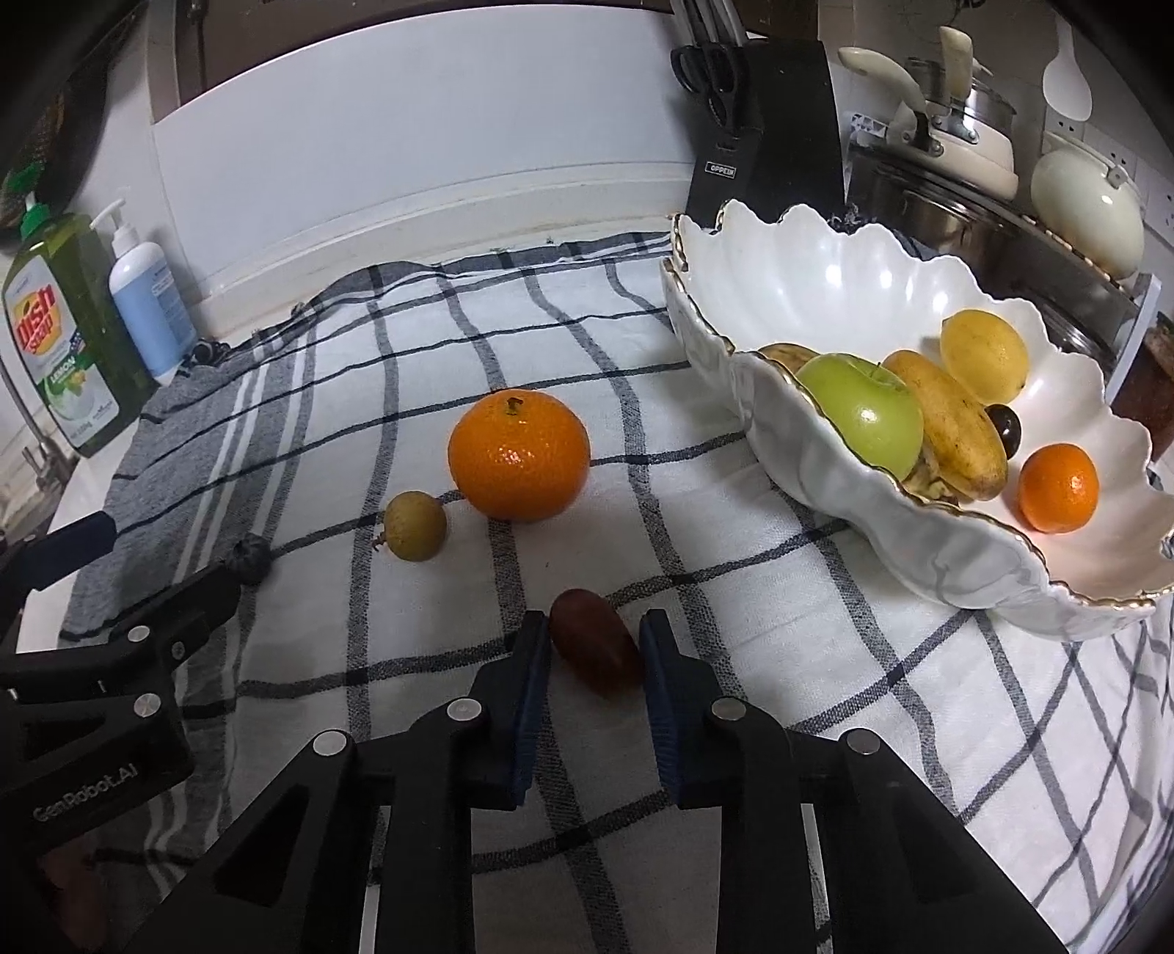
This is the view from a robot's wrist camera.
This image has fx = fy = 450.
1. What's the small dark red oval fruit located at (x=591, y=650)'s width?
0.8 in
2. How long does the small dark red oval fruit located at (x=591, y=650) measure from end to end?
1.3 in
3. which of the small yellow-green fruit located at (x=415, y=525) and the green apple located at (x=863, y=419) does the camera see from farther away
The small yellow-green fruit
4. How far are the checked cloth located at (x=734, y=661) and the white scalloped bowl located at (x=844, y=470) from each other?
2.5 in
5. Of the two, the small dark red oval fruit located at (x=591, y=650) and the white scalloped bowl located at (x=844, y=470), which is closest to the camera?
The white scalloped bowl
